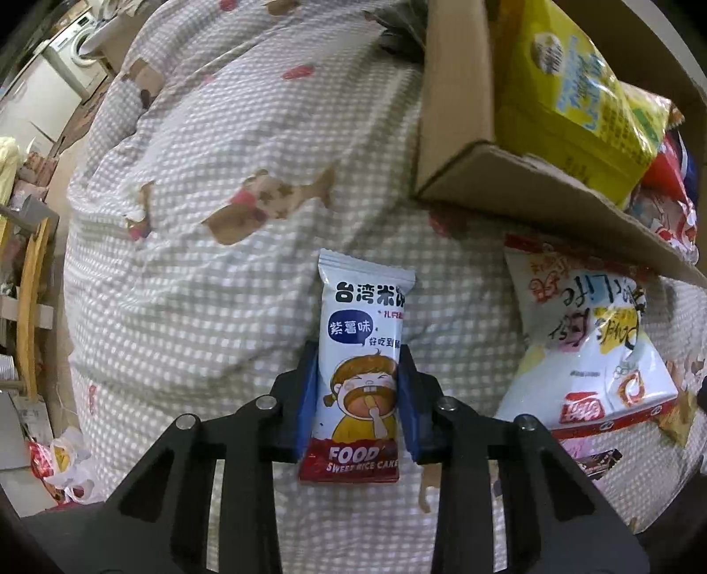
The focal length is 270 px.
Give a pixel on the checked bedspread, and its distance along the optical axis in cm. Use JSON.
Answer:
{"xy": [199, 287], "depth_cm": 11.6}

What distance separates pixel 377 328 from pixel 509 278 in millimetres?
76

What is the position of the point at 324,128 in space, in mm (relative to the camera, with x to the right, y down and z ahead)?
(-18, -92, 143)

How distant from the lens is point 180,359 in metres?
0.107

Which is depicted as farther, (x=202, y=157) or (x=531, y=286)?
(x=202, y=157)

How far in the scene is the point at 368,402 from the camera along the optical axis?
3.78 inches

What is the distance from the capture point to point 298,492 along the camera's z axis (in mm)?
96

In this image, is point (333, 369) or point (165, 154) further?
point (165, 154)

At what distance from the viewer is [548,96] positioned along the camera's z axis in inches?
2.02

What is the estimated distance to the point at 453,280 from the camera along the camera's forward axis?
0.123 meters

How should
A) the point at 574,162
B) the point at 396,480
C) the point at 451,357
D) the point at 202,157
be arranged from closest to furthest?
the point at 574,162 → the point at 396,480 → the point at 451,357 → the point at 202,157

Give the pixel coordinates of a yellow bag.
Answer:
(570,88)

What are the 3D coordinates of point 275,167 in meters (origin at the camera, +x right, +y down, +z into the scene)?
(-0.045, -0.065, 0.137)

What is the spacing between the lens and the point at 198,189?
135 mm

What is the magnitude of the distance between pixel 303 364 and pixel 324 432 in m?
0.028

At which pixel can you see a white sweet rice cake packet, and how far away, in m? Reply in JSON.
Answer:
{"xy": [360, 366], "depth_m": 0.100}

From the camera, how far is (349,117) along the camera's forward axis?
144mm

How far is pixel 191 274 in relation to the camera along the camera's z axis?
119mm

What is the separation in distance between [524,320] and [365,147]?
4.87 inches

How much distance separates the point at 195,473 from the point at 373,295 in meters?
0.091
